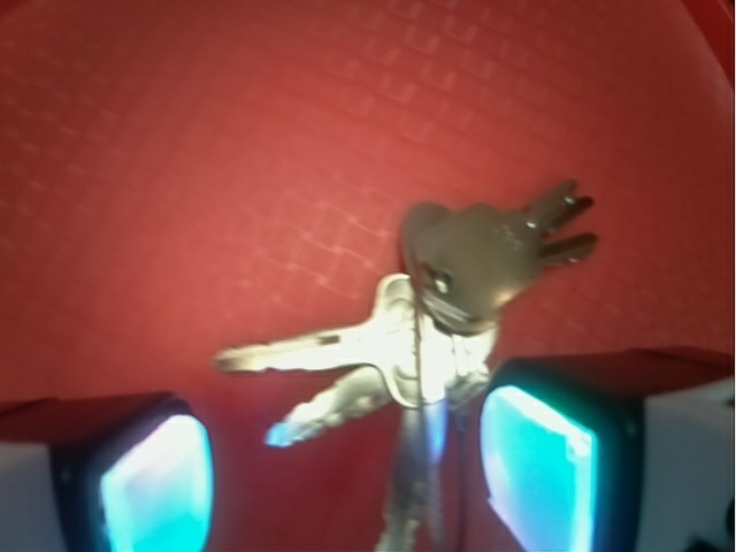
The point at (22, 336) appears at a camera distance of 8.7 cm.
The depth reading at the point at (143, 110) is 9.5 cm.
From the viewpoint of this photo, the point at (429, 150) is 9.7 cm away.
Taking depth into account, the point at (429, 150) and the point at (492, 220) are 2.5 cm apart.
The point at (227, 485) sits 8.6 cm from the camera.
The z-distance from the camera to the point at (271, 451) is 8.8 cm.
